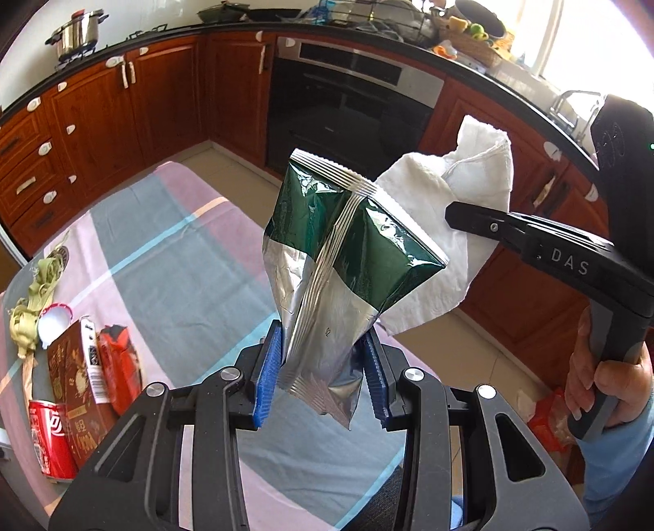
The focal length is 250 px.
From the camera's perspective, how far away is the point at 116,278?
26.0 cm

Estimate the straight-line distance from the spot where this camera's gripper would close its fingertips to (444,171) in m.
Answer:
0.130

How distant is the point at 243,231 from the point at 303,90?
0.650 meters

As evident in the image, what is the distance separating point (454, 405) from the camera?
64 mm

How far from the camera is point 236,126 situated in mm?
1025

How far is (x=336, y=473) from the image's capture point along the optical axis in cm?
18.4

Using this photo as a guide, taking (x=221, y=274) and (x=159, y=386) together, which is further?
(x=221, y=274)

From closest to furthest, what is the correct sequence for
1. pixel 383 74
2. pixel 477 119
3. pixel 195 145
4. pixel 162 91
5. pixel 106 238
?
1. pixel 106 238
2. pixel 477 119
3. pixel 383 74
4. pixel 162 91
5. pixel 195 145

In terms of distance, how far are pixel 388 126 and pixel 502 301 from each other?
663mm

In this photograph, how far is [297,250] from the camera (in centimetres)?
12.1

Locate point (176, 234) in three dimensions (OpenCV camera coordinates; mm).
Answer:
(-208, -45, 321)

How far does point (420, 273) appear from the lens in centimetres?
11.2

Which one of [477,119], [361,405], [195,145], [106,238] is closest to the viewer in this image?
[361,405]

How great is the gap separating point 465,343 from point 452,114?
2.583 feet

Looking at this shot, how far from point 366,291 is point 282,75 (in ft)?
3.013

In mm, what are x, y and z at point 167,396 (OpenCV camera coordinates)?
(-48, 42, 61)

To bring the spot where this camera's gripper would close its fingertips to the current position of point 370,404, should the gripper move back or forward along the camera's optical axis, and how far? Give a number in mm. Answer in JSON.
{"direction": "forward", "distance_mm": 101}

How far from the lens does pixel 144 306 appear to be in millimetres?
249

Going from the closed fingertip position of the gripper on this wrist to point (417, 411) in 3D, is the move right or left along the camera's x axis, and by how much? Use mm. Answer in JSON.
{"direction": "right", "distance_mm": 28}

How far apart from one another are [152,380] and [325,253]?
237mm

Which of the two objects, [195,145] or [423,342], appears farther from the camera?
[195,145]

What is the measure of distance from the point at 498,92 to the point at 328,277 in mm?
615

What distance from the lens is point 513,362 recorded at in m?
0.759

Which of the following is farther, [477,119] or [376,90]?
[376,90]

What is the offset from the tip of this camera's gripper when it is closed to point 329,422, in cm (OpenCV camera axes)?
(1.0, 12.3, 8.6)

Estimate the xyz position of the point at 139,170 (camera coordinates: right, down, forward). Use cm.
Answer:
(-93.0, -49.1, 98.0)

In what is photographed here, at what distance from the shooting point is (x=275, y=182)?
112.2cm
